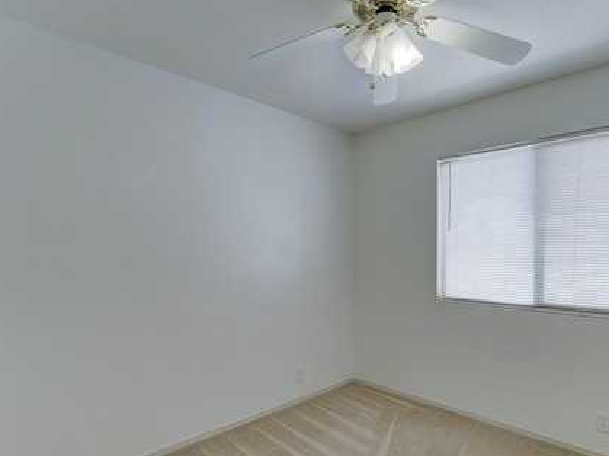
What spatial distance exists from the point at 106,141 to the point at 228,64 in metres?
0.87

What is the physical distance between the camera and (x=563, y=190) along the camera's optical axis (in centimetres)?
239

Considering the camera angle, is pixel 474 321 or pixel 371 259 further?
pixel 371 259

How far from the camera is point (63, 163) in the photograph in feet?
7.60

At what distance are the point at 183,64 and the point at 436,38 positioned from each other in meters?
1.63

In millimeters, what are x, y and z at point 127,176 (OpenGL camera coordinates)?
(-1063, 305, -2529)

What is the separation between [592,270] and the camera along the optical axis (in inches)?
87.6

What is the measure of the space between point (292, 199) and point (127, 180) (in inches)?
51.2

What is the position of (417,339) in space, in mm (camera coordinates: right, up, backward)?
(1018, -989, -3184)

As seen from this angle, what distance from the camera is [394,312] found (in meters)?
3.40

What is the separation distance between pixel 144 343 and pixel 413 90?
2520mm

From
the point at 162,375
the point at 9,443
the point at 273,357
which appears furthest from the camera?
the point at 273,357

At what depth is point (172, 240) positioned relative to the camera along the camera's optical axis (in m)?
2.68

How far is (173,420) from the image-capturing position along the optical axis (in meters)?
2.61

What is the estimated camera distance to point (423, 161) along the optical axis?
10.6 ft

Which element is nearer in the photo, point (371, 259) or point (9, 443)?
point (9, 443)

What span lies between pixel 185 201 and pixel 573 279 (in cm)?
270

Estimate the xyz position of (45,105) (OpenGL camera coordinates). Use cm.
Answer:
(-136, 64, -229)

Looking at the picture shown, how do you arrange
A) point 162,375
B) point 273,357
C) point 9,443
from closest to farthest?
point 9,443 → point 162,375 → point 273,357

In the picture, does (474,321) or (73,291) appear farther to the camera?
(474,321)

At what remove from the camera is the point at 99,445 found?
2328mm

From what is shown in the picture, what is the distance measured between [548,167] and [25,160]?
3152 millimetres

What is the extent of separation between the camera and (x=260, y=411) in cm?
303
